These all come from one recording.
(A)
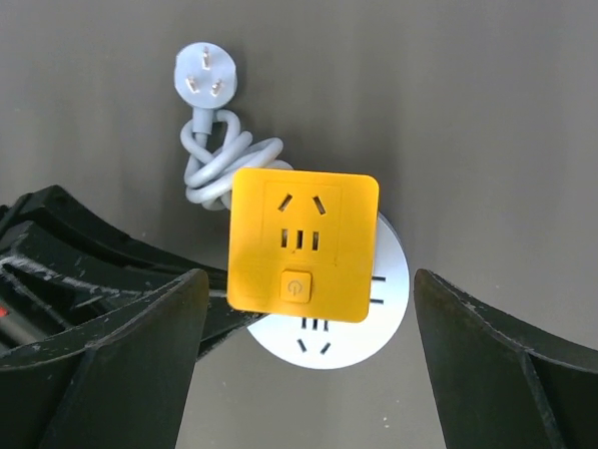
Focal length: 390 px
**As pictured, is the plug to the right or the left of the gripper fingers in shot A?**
left

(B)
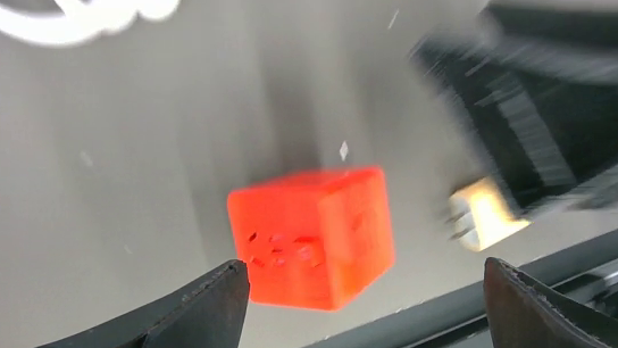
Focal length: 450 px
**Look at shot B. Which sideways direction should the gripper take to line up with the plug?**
right

